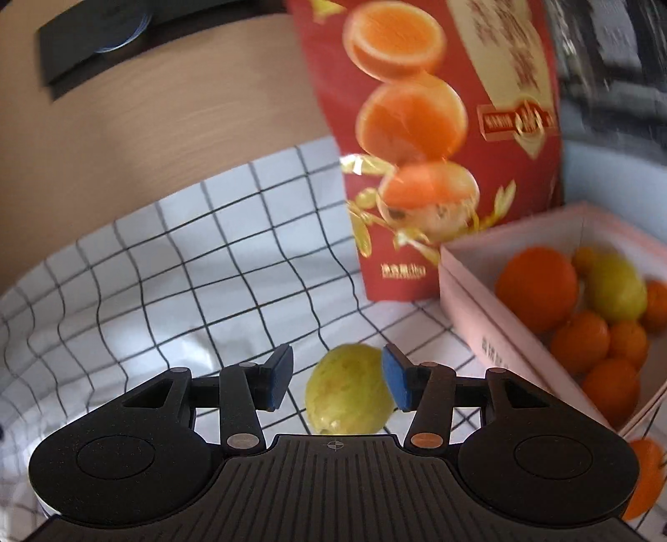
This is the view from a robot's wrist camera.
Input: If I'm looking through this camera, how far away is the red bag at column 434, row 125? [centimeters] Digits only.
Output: 21.2
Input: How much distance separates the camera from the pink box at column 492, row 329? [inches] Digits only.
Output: 7.2
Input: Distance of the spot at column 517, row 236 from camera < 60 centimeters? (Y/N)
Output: Y
